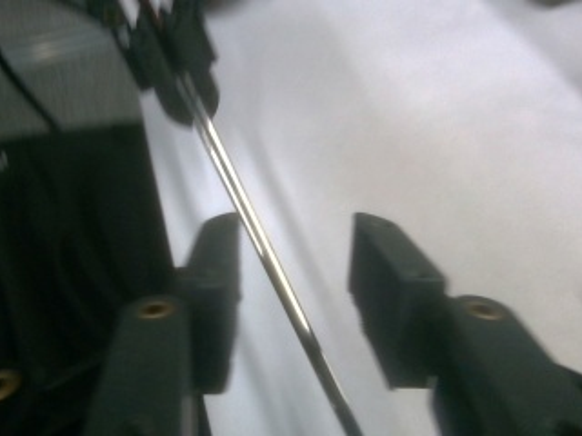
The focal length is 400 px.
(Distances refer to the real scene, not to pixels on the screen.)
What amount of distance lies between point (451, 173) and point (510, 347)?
139mm

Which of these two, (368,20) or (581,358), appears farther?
(368,20)

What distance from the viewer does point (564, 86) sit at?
0.713 ft

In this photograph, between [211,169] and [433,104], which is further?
[433,104]

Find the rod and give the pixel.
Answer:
(240, 193)

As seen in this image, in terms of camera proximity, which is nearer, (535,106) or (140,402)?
(140,402)

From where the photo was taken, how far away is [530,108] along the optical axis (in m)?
0.21

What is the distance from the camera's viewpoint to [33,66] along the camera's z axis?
3.448ft

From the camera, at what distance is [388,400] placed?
142 millimetres

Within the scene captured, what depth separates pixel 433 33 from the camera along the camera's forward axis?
9.17 inches

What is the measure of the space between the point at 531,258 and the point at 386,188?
65 millimetres

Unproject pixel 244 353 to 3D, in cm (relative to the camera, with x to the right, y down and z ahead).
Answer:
(-1.8, 5.1, 14.7)

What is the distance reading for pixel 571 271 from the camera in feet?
0.55

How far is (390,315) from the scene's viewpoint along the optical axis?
8.0cm

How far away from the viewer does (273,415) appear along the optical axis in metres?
0.14

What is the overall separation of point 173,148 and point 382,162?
0.329 ft

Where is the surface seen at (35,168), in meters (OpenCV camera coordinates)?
(-0.185, -0.036, 0.273)

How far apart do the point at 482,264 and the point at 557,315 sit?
3.2cm
